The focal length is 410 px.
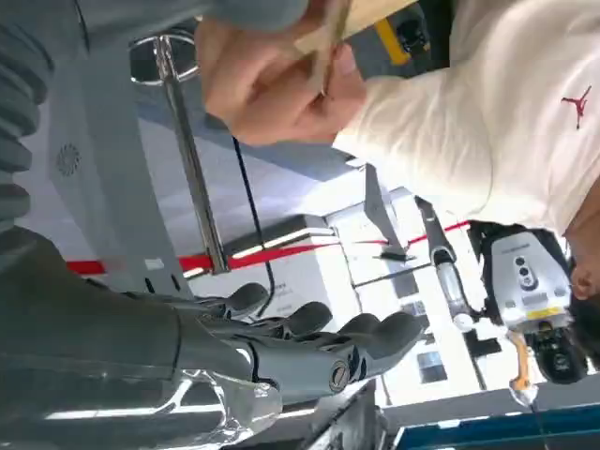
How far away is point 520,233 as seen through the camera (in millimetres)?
1717

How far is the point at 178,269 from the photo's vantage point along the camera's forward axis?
1196 millimetres

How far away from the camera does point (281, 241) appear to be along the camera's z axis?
5821 millimetres

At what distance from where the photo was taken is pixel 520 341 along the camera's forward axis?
1.712 metres

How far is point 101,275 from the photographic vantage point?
3.560ft
